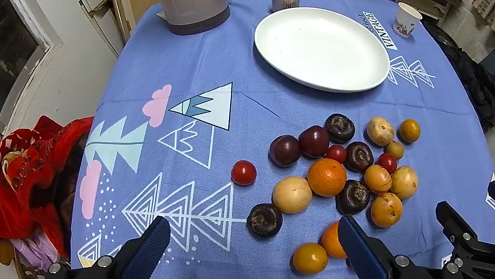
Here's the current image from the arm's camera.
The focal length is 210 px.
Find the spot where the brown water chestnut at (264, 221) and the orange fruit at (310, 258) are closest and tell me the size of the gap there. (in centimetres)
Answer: around 3.0cm
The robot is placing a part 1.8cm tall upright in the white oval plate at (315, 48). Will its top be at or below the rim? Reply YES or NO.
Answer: YES
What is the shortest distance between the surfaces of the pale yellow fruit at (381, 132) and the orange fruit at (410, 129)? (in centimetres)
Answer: around 2.6cm
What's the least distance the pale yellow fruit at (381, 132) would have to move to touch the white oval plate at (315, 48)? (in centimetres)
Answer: around 4.4cm
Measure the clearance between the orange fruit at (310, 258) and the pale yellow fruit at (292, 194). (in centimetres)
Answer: around 3.7cm
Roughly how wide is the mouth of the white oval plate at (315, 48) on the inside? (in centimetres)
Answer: around 24.5cm
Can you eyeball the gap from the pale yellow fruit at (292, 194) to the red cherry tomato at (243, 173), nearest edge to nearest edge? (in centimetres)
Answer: around 2.7cm
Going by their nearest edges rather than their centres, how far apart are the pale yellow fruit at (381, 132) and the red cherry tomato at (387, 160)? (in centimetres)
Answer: around 1.8cm
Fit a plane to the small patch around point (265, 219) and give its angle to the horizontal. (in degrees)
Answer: around 9°
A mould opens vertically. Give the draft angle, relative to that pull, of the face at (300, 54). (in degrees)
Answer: around 89°
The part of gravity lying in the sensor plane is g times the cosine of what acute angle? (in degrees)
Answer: around 63°
